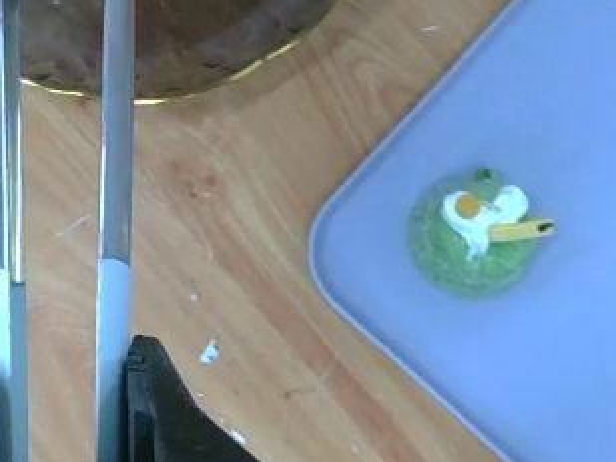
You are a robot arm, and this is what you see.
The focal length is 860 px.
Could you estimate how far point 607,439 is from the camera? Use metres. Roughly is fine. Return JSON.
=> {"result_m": 0.42}
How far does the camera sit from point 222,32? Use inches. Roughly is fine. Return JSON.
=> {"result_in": 16}
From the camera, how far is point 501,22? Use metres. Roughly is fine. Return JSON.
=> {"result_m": 0.44}
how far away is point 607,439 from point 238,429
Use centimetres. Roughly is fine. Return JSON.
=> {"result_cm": 16}
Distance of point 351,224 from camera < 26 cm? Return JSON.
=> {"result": false}
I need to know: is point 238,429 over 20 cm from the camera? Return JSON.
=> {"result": true}
